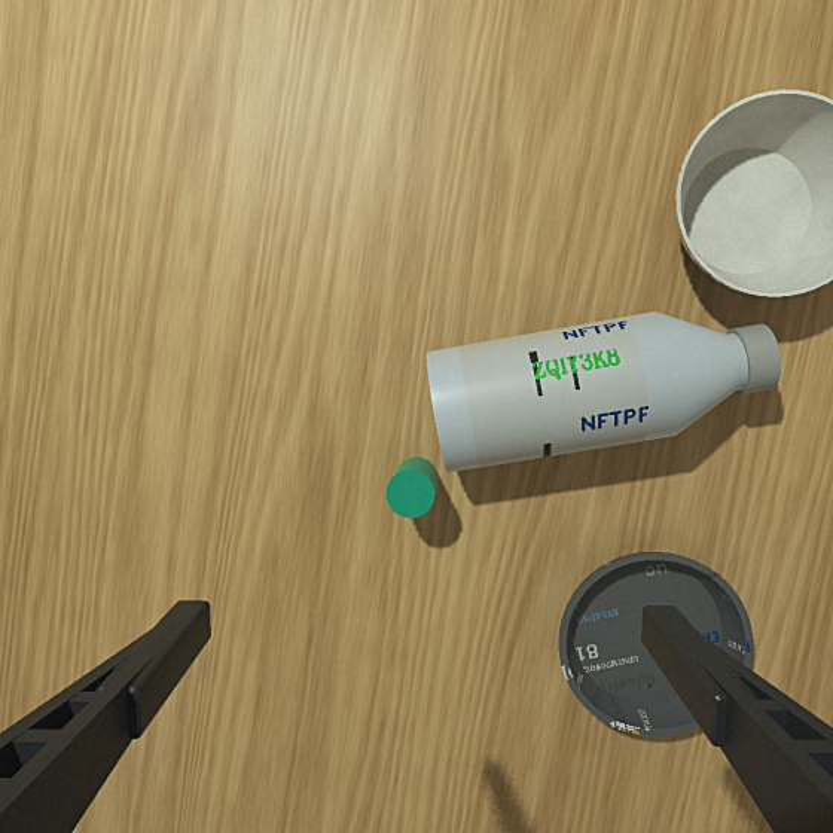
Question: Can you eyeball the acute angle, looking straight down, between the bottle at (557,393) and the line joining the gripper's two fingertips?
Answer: ~10°

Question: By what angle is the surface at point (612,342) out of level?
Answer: ~41°

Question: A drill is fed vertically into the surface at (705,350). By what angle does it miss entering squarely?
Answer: ~36°

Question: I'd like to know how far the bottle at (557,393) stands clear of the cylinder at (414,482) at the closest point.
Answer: ~8 mm

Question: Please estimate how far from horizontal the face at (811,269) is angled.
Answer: ~71°

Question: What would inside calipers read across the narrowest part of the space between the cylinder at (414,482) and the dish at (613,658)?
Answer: ~84 mm

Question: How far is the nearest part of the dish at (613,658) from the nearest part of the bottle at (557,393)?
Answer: ~57 mm

